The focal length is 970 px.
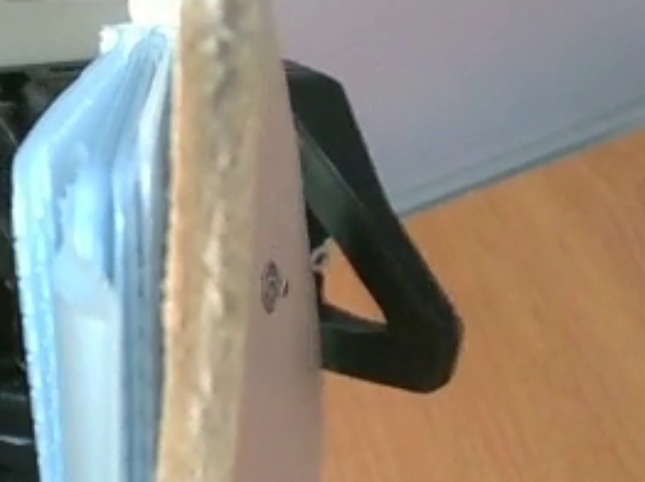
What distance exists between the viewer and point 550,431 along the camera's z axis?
585mm

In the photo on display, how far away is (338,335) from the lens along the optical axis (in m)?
0.204

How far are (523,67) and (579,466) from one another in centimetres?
32.4

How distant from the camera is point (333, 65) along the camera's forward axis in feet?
2.395

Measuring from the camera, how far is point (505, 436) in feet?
1.942

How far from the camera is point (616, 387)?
0.594 meters

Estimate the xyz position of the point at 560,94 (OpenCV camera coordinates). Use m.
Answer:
(0.175, -0.108, 0.791)

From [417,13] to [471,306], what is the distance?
0.693 ft

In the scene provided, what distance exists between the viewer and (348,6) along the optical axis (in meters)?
0.703

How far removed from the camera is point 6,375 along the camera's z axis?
0.610 ft

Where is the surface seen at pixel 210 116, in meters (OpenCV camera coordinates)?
(-0.007, -0.008, 0.060)

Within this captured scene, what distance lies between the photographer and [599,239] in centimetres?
67.6

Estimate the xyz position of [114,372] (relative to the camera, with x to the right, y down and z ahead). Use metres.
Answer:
(-0.013, 0.008, 0.061)

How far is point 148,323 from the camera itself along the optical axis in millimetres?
61
